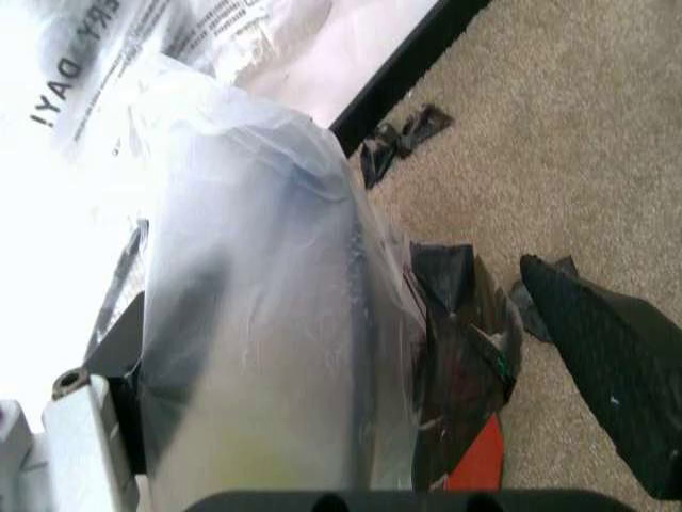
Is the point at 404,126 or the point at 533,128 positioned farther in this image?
the point at 404,126

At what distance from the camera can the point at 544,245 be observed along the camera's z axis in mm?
329

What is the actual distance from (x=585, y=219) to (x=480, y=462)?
0.190 m

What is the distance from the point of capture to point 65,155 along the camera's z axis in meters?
0.314

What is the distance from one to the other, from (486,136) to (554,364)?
0.642ft

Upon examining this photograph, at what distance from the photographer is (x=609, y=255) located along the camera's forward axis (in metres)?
0.296

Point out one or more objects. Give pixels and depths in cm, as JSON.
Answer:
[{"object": "trash bin", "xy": [478, 461], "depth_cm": 29.9}]

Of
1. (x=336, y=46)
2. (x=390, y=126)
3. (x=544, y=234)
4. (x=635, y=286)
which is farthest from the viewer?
(x=390, y=126)

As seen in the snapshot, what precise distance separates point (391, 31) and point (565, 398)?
34.0cm

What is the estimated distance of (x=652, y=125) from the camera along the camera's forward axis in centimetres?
29.8

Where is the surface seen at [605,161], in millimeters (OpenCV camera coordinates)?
(246, -67, 313)

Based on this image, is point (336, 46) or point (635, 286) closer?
point (635, 286)

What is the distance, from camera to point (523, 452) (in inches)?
11.72

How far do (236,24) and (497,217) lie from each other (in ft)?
0.946

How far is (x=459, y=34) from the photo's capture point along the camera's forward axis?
433mm

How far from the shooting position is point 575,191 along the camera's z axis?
0.323 metres

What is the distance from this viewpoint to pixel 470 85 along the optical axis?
1.360ft

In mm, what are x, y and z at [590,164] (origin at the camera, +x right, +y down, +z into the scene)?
(237, -66, 320)
